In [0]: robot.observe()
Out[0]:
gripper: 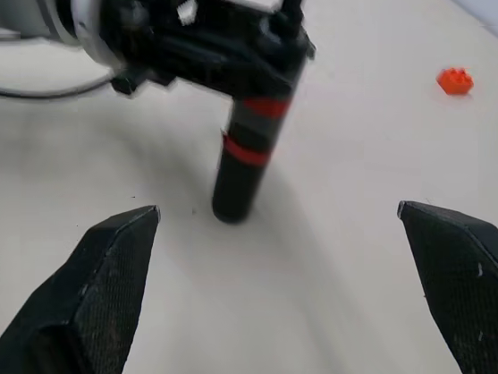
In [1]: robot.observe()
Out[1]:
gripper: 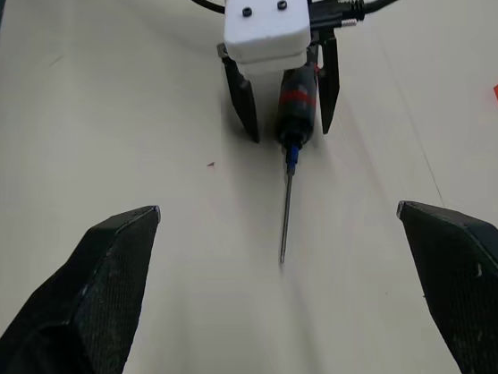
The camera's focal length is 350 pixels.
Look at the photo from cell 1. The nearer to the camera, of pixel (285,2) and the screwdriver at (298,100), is pixel (285,2).
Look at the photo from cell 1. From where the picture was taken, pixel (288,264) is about 0.275 meters away.
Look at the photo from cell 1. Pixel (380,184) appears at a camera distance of 0.334 meters.
